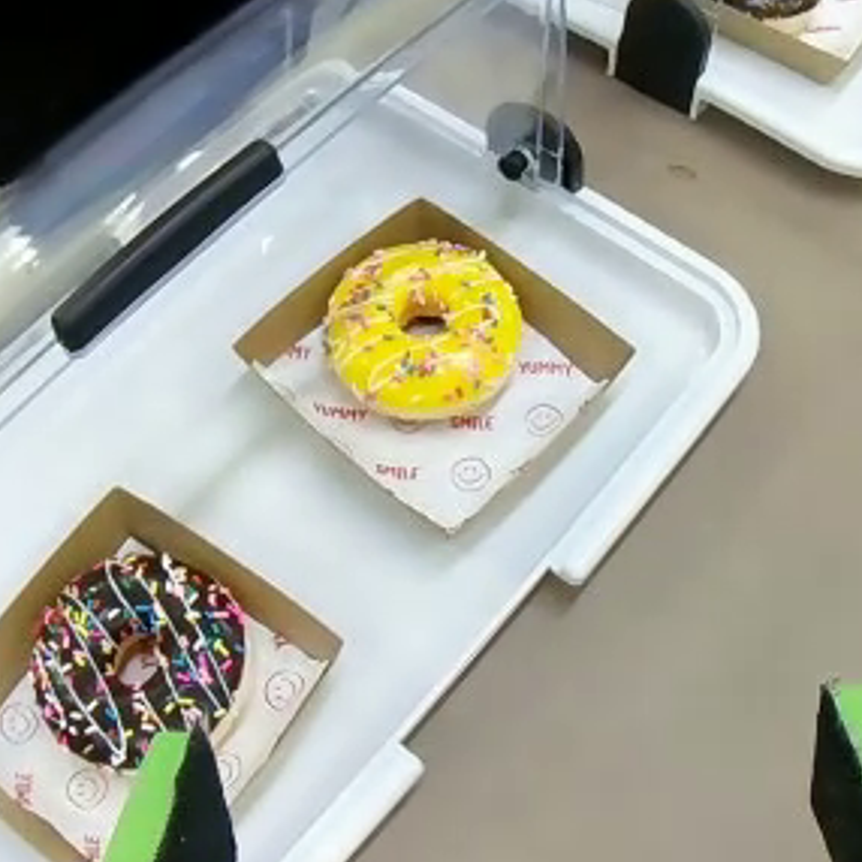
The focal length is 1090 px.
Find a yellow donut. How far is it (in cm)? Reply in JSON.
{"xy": [423, 320], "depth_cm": 51.9}
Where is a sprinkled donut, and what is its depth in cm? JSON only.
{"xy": [140, 640], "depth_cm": 42.2}
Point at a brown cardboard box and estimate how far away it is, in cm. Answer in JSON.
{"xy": [770, 37], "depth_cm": 63.0}
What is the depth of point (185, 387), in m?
0.525
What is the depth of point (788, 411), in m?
0.528
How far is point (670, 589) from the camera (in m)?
0.482
